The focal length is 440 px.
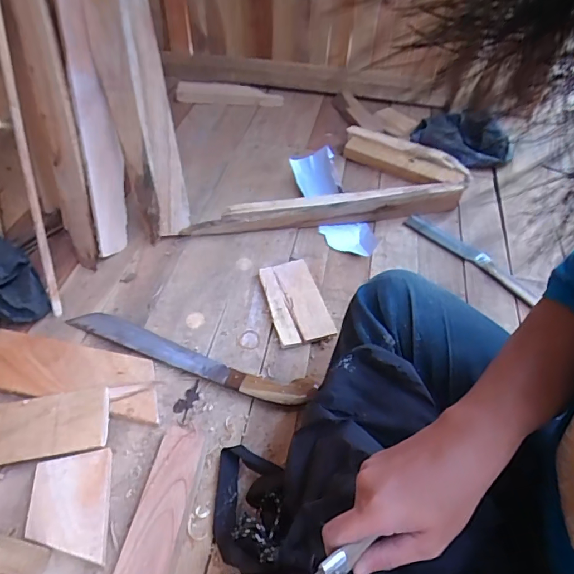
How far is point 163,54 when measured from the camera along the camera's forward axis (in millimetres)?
1466

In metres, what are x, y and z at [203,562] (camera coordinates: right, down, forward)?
(-0.100, 0.332, 0.530)

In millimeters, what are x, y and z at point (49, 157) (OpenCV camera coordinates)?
(-444, -241, 822)

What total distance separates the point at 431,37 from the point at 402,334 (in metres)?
1.205

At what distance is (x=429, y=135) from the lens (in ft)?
3.762

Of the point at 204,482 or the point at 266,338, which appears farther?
the point at 266,338

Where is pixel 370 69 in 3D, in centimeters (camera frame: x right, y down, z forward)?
(25.5, -66.5, 134.3)

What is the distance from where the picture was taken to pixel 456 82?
1.423m

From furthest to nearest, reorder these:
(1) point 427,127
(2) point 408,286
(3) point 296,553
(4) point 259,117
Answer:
(4) point 259,117, (1) point 427,127, (2) point 408,286, (3) point 296,553

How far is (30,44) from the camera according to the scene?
73.3 centimetres

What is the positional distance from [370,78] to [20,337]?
1.189 metres

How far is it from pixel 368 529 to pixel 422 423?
19.2cm

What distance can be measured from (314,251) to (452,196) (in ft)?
1.114

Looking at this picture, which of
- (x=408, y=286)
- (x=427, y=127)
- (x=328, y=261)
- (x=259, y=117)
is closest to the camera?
(x=408, y=286)

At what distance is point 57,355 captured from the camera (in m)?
0.674

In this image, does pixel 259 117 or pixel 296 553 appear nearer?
pixel 296 553

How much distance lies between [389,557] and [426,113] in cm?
122.8

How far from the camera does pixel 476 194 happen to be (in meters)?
1.022

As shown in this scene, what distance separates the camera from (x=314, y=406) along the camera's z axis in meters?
0.491

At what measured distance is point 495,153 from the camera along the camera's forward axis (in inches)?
43.07

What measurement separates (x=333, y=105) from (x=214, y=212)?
596mm

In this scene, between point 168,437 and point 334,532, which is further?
point 168,437

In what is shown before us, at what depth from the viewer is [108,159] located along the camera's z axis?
0.841 m
